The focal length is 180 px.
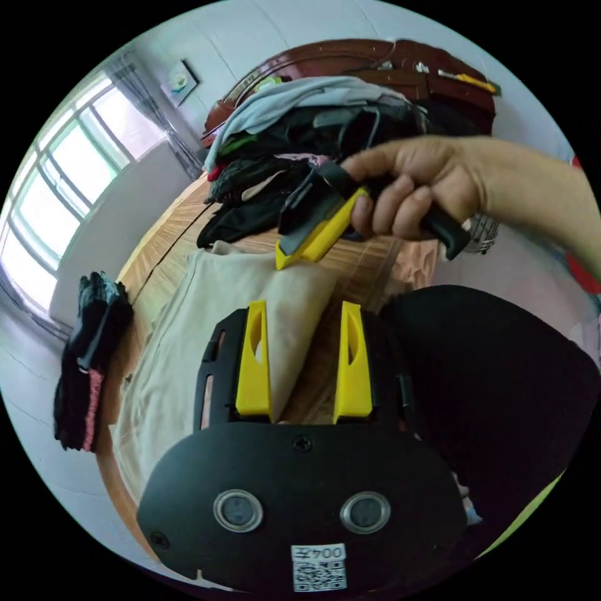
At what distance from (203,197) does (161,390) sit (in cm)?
109.3

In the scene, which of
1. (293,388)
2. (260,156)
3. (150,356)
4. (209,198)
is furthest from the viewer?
(209,198)

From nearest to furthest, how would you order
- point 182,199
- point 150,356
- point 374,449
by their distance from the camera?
1. point 374,449
2. point 150,356
3. point 182,199

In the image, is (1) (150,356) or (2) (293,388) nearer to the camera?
(2) (293,388)

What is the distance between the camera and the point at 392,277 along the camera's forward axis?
0.260 meters

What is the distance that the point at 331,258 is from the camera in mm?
317

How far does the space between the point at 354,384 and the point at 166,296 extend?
635 millimetres

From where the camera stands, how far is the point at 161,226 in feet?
3.292

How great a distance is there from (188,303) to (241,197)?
43.2 centimetres

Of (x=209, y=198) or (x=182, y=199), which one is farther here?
(x=182, y=199)

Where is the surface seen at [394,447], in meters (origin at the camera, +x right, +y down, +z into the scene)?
(0.031, 0.047, 0.042)

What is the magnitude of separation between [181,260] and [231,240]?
10.60 inches

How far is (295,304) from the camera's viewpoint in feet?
0.724

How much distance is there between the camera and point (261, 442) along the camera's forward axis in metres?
0.045

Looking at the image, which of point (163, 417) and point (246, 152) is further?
point (246, 152)

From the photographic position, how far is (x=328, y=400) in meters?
0.205

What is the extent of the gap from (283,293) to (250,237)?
306 mm

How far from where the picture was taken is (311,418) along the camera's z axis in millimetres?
201

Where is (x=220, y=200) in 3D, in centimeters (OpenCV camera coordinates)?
(-32.6, -42.4, 58.1)

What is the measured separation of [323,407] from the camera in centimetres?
20.2

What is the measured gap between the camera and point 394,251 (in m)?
0.279

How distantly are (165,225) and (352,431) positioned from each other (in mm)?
1475

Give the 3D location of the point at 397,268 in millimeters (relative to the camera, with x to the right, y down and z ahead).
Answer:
(158, -63, 264)
